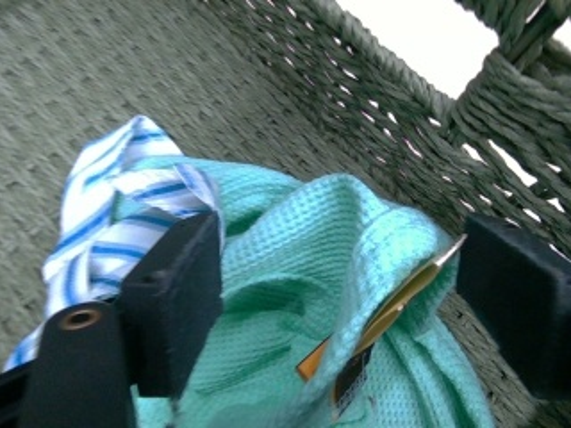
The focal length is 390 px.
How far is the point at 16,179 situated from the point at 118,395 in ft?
0.530

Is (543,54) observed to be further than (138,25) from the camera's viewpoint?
No

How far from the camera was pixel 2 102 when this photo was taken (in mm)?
187

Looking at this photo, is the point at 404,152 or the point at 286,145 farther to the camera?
the point at 286,145

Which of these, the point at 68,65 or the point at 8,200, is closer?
the point at 8,200

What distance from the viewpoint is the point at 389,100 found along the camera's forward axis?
0.127 metres

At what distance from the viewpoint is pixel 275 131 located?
0.182 m

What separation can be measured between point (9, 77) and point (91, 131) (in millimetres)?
53

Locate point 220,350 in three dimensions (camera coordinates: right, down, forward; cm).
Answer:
(-2.1, 4.5, 12.9)

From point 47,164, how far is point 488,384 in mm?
209

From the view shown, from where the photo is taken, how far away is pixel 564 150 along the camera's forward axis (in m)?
0.085

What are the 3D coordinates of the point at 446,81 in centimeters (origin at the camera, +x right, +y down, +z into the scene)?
(8.3, -6.9, 19.4)

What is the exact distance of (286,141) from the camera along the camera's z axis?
0.591 feet

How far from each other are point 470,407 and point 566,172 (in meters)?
0.091

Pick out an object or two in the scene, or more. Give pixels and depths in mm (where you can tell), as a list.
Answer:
- basket (480, 134): 105 mm
- mint-green waffle cloth (286, 259)
- blue-and-white striped cloth (111, 214)

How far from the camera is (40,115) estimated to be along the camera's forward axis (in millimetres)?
185

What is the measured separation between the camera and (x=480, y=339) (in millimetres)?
155

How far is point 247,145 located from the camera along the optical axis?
0.590ft
